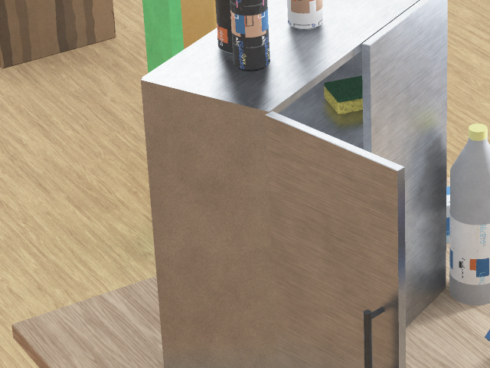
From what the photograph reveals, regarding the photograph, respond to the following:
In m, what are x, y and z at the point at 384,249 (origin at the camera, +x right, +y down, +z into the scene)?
(0.185, 0.087, 2.498)

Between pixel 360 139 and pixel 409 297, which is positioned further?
pixel 409 297

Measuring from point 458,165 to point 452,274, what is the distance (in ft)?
0.679

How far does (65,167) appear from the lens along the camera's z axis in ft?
17.800

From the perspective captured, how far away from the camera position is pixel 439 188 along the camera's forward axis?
3.083m

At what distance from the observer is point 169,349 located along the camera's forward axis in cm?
290.6

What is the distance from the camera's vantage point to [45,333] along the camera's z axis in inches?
123.62

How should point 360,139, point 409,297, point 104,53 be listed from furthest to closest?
point 104,53, point 409,297, point 360,139

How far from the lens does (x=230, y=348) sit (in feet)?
9.283

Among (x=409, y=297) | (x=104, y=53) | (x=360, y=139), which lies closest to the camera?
(x=360, y=139)

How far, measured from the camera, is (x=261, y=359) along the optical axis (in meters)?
2.802

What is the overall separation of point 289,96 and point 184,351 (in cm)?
48.7

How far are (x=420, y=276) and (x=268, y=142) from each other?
604 mm

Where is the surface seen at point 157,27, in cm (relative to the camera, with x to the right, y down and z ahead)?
(-22.0, -39.1, 473.0)

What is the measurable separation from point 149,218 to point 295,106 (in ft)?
7.163

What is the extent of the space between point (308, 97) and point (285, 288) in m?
0.442

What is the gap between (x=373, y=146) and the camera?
284.4 cm

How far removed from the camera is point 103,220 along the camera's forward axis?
514.7 centimetres

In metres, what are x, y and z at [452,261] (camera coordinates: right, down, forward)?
(0.347, 0.128, 3.145)

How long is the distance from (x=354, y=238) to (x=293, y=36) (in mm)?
399

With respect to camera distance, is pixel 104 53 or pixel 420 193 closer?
pixel 420 193

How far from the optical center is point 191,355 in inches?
113.51

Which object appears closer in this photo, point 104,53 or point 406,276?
point 406,276
